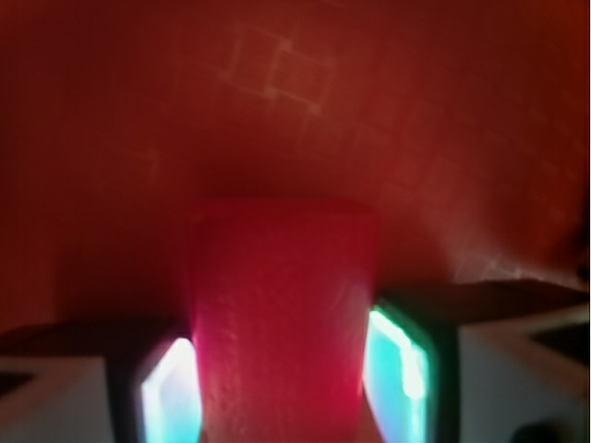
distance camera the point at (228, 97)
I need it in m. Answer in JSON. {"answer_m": 0.050}
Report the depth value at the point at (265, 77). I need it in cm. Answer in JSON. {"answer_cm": 4.9}
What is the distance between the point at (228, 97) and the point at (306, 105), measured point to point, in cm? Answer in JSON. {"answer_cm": 1.3}
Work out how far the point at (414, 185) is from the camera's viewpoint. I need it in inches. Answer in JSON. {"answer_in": 2.2}
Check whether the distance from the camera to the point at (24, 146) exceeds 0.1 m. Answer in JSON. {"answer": false}
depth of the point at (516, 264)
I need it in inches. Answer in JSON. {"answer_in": 2.4}
